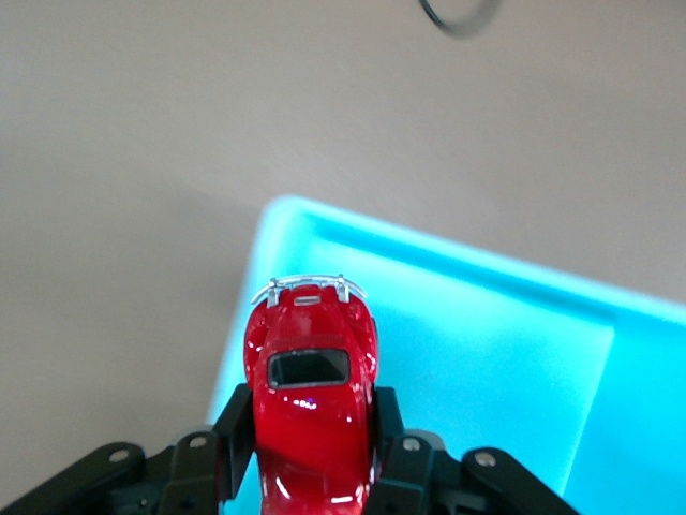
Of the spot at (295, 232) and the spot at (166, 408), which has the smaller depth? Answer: The spot at (295, 232)
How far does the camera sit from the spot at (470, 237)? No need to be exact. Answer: About 0.29 m
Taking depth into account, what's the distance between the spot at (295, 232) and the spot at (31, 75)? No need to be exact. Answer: About 0.24 m
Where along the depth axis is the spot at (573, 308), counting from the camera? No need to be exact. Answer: About 0.28 m
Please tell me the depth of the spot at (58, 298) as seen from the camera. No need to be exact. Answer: About 0.30 m
